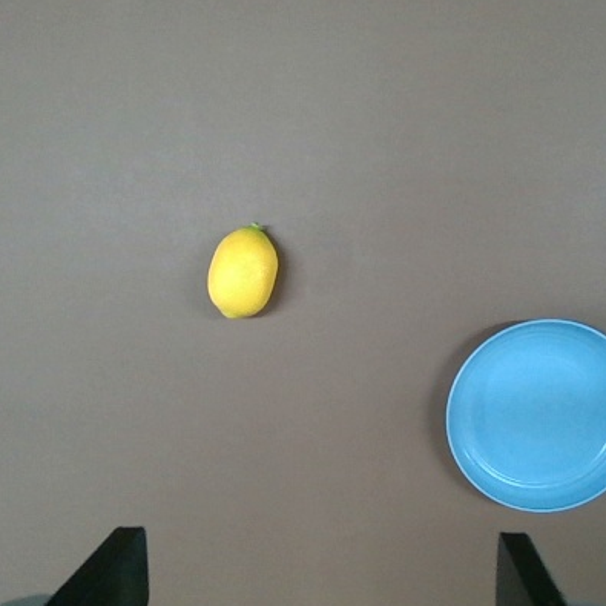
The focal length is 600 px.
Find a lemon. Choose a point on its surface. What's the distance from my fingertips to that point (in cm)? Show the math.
Where the fingertips would meet: at (323, 561), depth ~ 16.4 cm
Lemon: at (244, 260), depth ~ 54.7 cm
Ahead = object depth - fingertip depth = 54.7 - 16.4 = 38.3 cm
Right of the fingertips ~ -9.6 cm
Down from the fingertips ~ -13.3 cm
Straight-line distance = sqrt(ahead**2 + right**2 + down**2) = sqrt(38.3**2 + (-9.6)**2 + (-13.3)**2) = 41.7 cm
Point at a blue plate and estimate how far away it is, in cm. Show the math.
Location: (545, 421)
Opposite edges: (546, 319), (546, 511)
Size in the image = 511 - 319 = 192 px
Actual size ~ 19.8 cm
Depth = focal length * actual size / size in the image = 600 * 19.8 / 192 = 61.9 cm
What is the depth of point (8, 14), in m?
0.57
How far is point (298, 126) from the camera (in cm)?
58.2
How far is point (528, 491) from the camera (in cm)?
61.6
